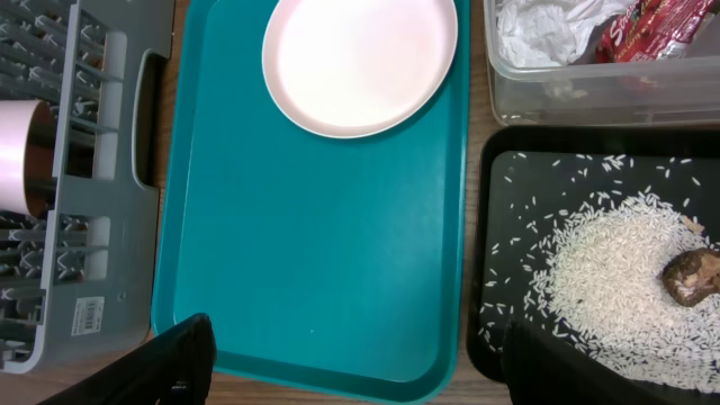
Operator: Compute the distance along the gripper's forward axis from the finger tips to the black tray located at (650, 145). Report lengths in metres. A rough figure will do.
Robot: Approximately 0.20 metres
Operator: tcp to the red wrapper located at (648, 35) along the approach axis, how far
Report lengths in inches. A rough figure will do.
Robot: Approximately 9 inches
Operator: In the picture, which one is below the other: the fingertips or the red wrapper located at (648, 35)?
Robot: The fingertips
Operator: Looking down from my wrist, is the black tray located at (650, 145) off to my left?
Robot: No
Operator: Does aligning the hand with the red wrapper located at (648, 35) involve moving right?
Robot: Yes
